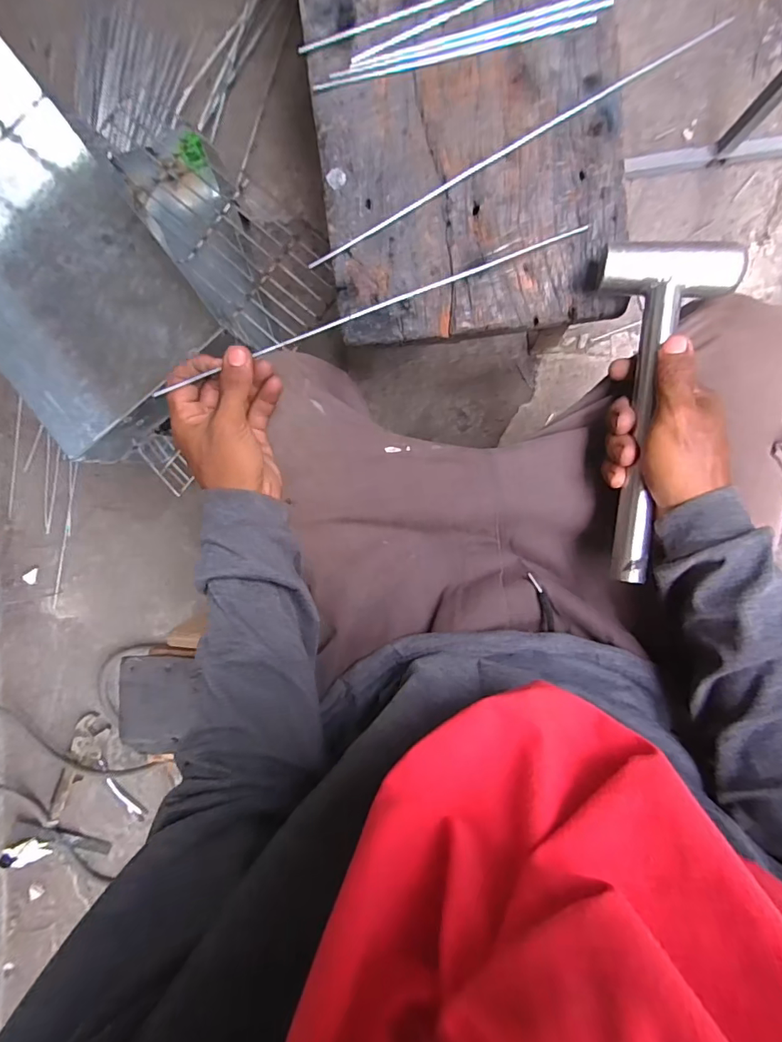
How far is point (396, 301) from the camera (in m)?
0.400
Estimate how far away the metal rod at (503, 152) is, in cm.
38.3
